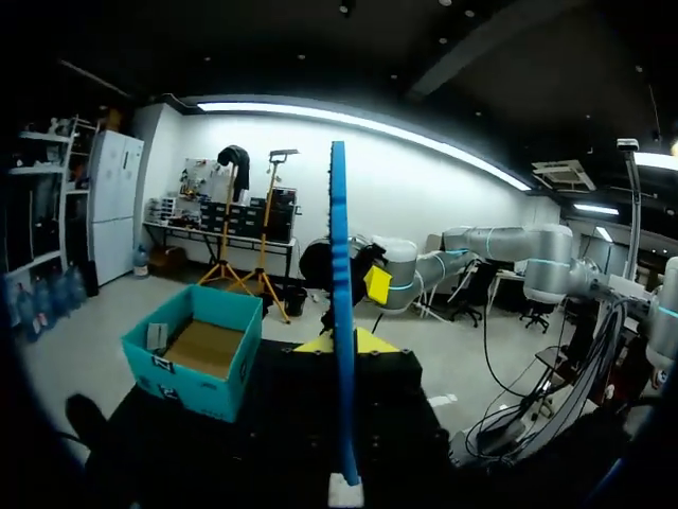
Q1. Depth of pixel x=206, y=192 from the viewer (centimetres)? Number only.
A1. 283.0

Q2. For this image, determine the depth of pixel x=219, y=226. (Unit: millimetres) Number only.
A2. 2543

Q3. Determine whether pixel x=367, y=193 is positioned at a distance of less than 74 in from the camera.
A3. Nope.

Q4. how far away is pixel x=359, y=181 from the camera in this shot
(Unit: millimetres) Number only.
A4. 3111

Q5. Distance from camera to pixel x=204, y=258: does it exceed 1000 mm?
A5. Yep.

